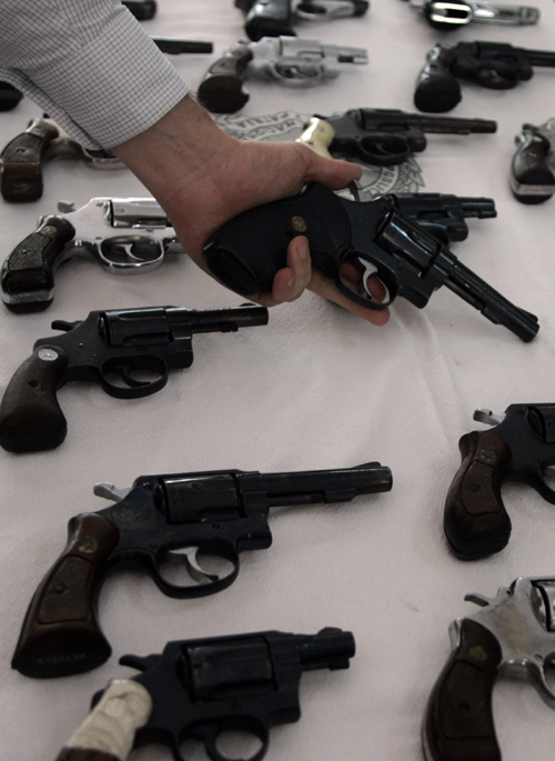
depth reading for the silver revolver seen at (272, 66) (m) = 1.017
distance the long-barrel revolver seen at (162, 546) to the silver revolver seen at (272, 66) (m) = 0.587
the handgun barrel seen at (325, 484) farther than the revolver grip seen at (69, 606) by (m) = 0.089
